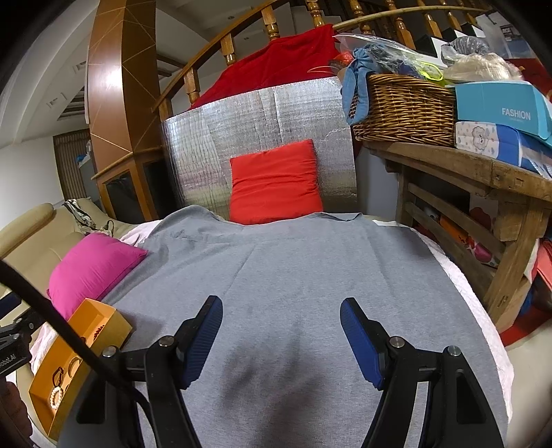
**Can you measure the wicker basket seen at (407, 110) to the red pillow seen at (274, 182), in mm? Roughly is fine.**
The 3D distance between the wicker basket seen at (407, 110) and the red pillow seen at (274, 182) comes to 607 mm.

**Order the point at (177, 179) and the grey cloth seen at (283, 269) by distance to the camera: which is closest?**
Checking the point at (177, 179) against the grey cloth seen at (283, 269), the one with less depth is the grey cloth seen at (283, 269).

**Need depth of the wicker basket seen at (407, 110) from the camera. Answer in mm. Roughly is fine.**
Judging by eye, the wicker basket seen at (407, 110) is 428 mm from the camera.

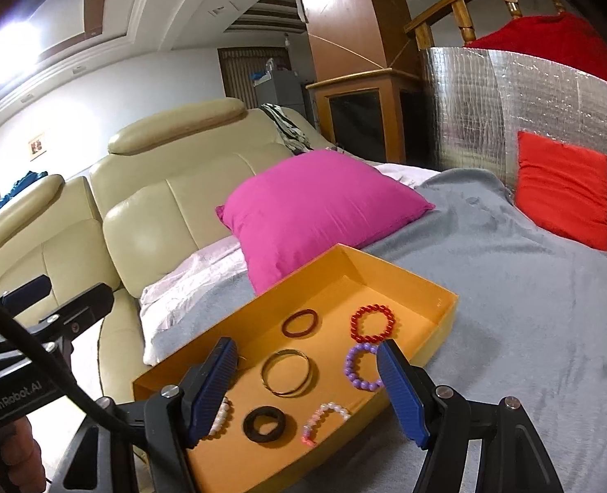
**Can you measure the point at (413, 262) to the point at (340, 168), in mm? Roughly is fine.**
The 3D distance between the point at (413, 262) and the point at (340, 168) comes to 252 mm.

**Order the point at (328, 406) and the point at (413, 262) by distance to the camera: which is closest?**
Checking the point at (328, 406) against the point at (413, 262), the one with less depth is the point at (328, 406).

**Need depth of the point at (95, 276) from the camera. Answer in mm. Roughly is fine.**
Judging by eye, the point at (95, 276) is 581 mm from the camera.

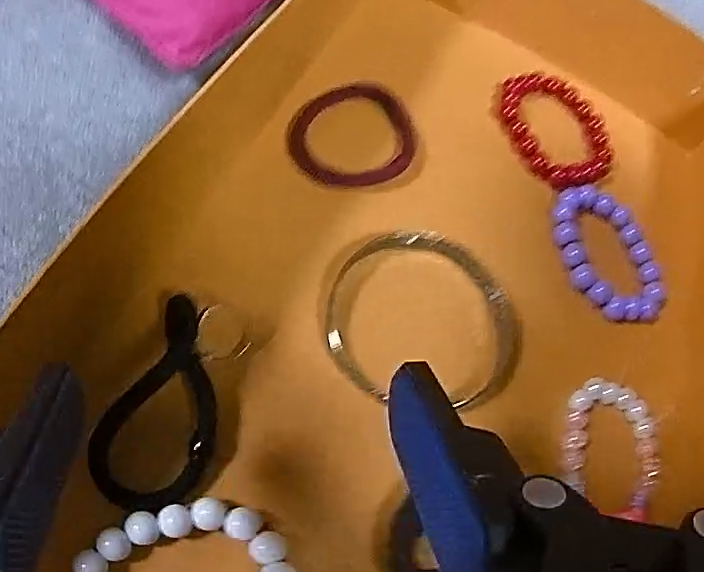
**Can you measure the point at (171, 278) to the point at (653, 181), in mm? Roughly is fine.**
The 3D distance between the point at (171, 278) and the point at (653, 181) comes to 226 mm.

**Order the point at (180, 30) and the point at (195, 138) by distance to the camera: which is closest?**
Checking the point at (180, 30) against the point at (195, 138), the one with less depth is the point at (195, 138).

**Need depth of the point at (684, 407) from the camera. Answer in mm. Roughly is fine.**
Judging by eye, the point at (684, 407) is 208 mm from the camera.

